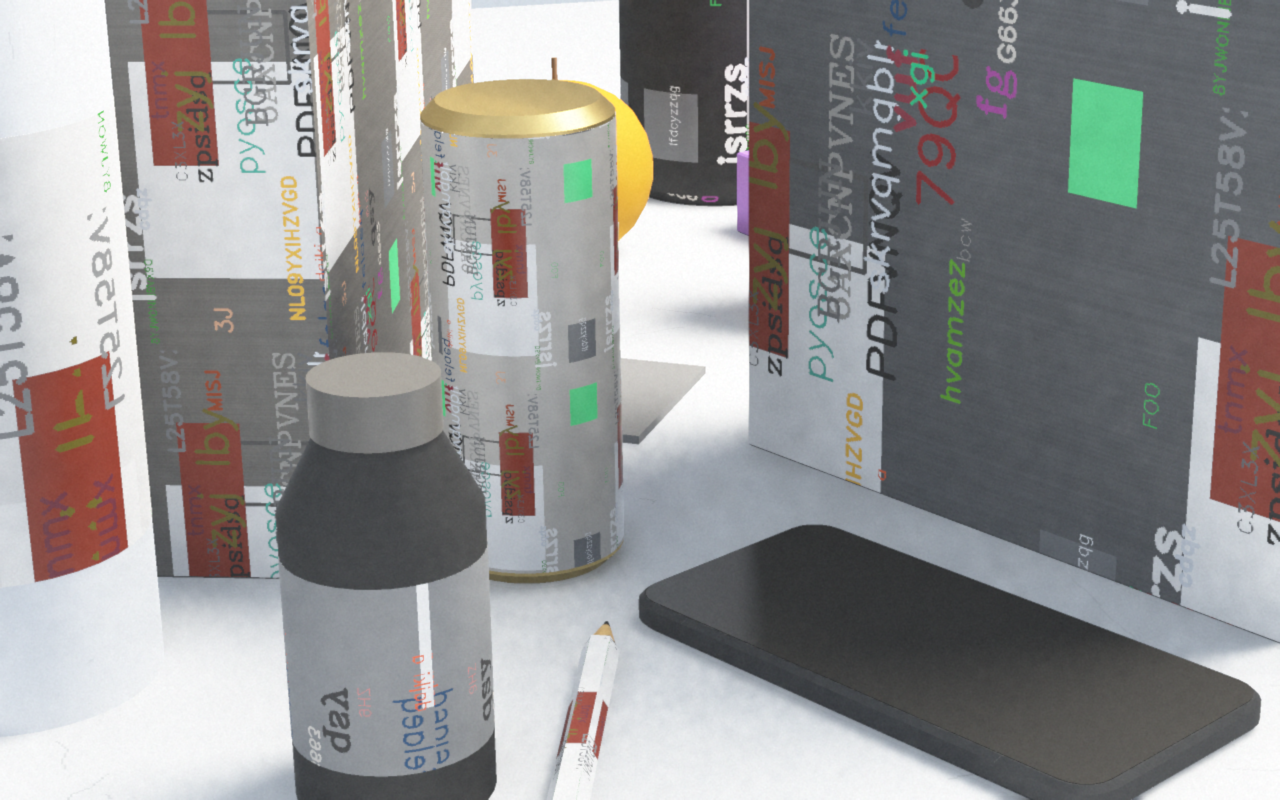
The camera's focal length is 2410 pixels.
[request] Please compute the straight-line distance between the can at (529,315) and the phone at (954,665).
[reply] 14.6 centimetres
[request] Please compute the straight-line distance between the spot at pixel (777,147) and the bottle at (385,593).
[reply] 25.5 centimetres
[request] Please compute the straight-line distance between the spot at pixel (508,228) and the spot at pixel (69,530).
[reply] 13.9 centimetres
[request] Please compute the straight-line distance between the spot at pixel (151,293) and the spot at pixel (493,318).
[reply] 9.4 centimetres
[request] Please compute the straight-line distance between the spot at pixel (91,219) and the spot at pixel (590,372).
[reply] 14.9 centimetres
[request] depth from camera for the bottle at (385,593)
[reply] 52.9 centimetres
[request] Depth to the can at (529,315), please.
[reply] 64.6 centimetres
